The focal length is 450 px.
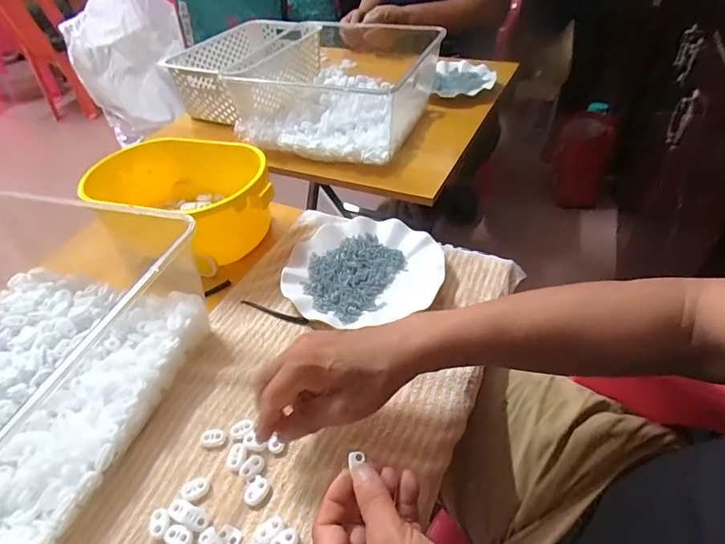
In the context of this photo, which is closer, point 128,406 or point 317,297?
point 128,406

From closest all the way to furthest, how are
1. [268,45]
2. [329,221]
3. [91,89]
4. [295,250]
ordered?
[295,250] < [329,221] < [268,45] < [91,89]

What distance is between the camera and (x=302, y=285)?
0.527 meters

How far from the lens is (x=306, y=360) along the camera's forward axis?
1.079ft

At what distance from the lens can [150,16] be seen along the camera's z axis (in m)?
1.480

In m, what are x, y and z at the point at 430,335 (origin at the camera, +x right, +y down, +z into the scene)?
(0.054, 0.050, 0.361)

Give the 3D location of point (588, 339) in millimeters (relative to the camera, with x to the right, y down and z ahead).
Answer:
(184, 55, 371)

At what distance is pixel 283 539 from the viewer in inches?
13.55

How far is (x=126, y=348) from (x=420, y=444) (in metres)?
0.312

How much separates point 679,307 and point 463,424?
0.198 metres

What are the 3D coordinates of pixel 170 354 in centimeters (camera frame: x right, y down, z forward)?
(-18.3, 7.9, 43.4)

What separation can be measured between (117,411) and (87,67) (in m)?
1.335

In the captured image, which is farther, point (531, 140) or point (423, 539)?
point (531, 140)

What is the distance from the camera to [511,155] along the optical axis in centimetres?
149.2

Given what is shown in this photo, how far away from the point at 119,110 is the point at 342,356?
1.543m

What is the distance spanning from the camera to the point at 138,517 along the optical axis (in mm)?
369

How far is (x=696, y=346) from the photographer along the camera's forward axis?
345 mm

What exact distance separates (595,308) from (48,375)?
507 mm

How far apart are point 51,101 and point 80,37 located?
4.107 feet

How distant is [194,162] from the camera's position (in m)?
0.659

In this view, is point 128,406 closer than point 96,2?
Yes

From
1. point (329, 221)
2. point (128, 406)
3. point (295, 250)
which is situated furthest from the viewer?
point (329, 221)

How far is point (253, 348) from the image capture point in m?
0.485
